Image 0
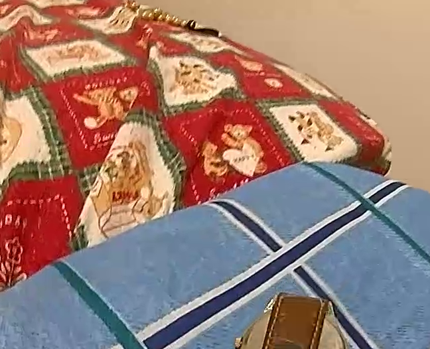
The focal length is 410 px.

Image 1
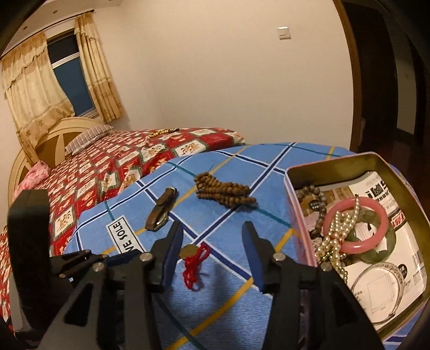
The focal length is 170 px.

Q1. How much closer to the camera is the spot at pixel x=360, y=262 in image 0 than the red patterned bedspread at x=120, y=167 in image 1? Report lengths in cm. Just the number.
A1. 24.8

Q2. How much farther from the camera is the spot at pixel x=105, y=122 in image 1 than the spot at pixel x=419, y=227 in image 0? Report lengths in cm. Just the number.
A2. 149.0

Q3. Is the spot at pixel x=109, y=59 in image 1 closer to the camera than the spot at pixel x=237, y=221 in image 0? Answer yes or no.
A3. No.

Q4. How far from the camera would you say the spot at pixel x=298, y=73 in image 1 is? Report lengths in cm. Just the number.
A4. 81.4

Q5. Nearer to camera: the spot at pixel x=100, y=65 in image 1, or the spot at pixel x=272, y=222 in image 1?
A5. spot at pixel x=272, y=222 in image 1

